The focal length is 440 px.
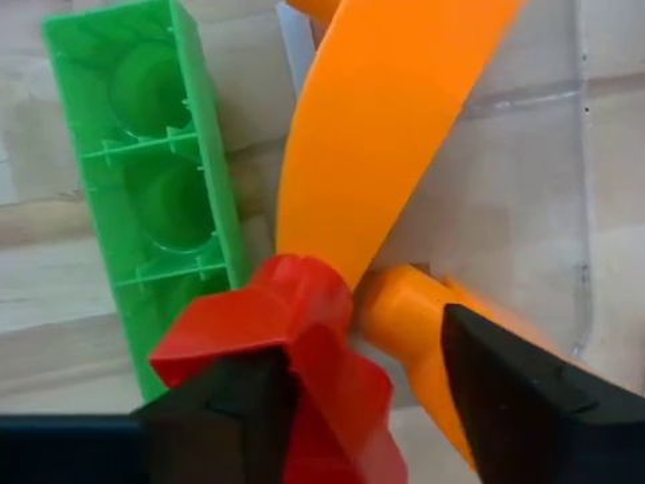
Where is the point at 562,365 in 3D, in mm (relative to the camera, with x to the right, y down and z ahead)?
(40, 21, 72)

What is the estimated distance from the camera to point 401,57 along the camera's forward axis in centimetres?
9.9

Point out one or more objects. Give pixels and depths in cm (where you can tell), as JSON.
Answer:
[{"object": "green block", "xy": [159, 202], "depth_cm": 12.0}, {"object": "clear tray", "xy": [581, 202]}, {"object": "red block", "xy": [293, 355], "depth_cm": 7.9}]

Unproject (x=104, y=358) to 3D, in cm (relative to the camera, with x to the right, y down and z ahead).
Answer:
(-8.0, 4.3, 16.1)

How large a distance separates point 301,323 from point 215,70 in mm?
96

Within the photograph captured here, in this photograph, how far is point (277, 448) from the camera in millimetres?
78

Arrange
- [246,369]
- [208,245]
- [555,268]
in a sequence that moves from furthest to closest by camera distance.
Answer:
[555,268], [208,245], [246,369]

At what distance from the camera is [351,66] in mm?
101

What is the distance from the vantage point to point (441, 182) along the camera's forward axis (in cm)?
14.4

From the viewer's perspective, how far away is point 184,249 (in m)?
0.123

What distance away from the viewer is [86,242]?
15.4 cm

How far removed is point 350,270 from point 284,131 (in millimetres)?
58

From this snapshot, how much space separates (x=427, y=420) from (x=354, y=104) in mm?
118

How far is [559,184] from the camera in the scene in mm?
143

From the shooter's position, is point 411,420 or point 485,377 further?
point 411,420

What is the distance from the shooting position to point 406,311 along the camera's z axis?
0.402 ft

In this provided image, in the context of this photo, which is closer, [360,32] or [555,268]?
[360,32]
